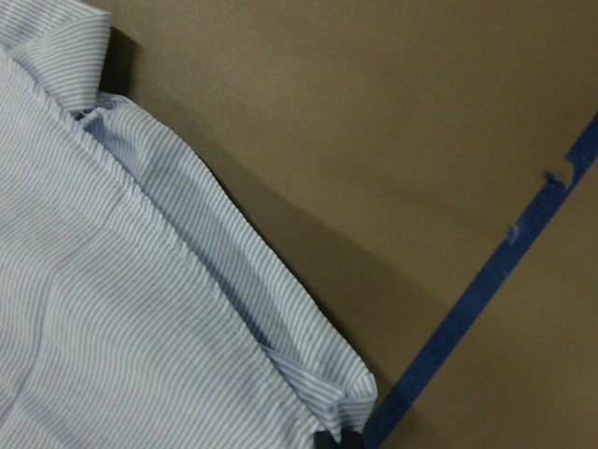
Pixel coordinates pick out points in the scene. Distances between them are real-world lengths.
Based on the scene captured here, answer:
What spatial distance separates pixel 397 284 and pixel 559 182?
0.076 metres

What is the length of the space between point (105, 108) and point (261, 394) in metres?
0.142

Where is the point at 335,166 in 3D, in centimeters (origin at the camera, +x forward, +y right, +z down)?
(19.0, 1.6, -2.5)

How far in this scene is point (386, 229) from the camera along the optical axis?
0.605 feet

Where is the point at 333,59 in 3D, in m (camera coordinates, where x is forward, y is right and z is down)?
(0.193, 0.015, -0.073)

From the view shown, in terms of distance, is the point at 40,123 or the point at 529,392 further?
the point at 40,123

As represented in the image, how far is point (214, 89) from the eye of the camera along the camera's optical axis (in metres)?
0.205

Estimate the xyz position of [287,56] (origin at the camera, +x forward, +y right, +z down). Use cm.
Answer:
(19.8, -0.6, -7.6)

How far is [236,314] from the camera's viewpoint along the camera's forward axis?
0.170 metres

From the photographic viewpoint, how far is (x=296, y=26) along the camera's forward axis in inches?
7.79

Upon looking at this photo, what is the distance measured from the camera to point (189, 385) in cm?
16.6

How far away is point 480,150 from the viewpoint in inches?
6.99

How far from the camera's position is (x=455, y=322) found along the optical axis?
0.179 meters

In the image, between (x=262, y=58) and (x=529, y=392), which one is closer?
(x=529, y=392)

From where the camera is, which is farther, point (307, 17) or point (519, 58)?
point (307, 17)

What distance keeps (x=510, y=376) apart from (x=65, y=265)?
193 millimetres

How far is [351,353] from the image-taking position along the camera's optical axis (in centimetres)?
16.8

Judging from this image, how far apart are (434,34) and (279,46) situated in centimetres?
6.8

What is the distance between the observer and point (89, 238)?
18.9 centimetres

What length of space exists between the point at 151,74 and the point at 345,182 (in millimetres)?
110

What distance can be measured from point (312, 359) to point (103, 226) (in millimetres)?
106
